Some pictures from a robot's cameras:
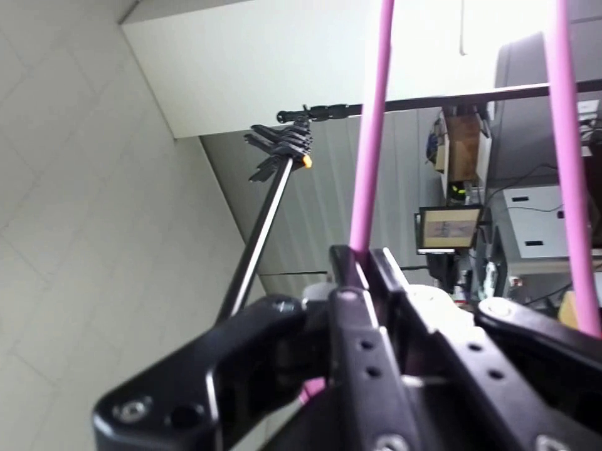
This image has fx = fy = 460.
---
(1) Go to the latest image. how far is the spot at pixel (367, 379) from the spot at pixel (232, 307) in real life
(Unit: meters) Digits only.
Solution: 0.36
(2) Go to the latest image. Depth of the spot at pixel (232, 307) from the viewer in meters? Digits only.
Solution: 0.43
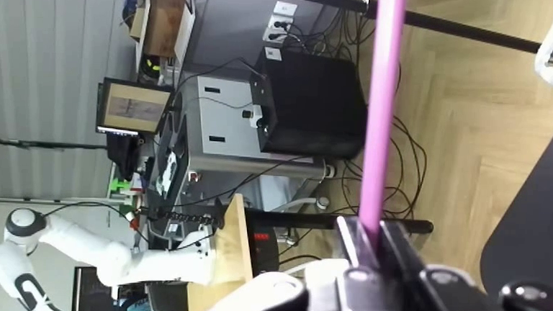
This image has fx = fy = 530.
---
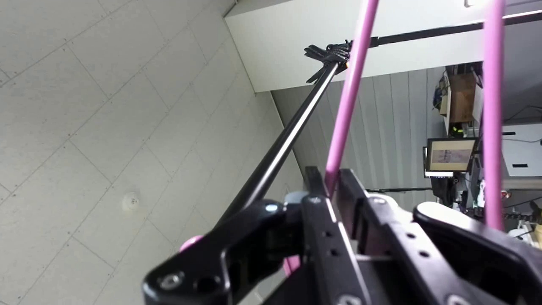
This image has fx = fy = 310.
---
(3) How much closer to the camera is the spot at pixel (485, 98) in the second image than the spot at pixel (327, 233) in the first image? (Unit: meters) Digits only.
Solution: 2.36
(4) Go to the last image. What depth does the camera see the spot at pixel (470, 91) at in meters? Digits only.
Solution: 2.60
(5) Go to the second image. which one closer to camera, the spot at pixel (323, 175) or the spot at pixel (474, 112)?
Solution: spot at pixel (474, 112)
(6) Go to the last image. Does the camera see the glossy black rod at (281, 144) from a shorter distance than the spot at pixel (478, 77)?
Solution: yes
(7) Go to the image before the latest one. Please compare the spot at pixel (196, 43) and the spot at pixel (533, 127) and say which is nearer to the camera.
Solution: spot at pixel (533, 127)
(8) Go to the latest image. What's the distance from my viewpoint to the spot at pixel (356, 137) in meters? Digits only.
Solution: 3.72
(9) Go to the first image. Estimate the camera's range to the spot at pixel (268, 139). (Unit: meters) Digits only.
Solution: 0.80
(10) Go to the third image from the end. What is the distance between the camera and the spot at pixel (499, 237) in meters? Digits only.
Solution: 2.56
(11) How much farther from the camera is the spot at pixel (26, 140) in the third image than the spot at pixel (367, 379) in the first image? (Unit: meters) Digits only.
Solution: 1.14
